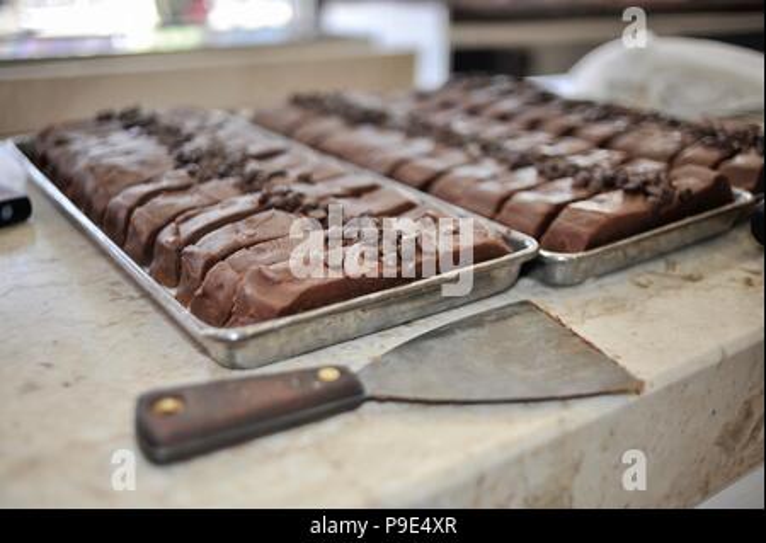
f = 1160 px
Estimate how far the spatula at (395,377) lies from the wooden handle at (239,411) in the physical scene.
A) 0.063 m
B) 0.143 m
C) 0.095 m
C) 0.095 m
How long would the wooden handle be if I held it up to a ruler?
A) 0.118 m
B) 0.058 m
C) 0.028 m
D) 0.014 m
A) 0.118 m
Depth to the wooden handle, please.
A) 0.595 m
B) 0.873 m
A) 0.595 m
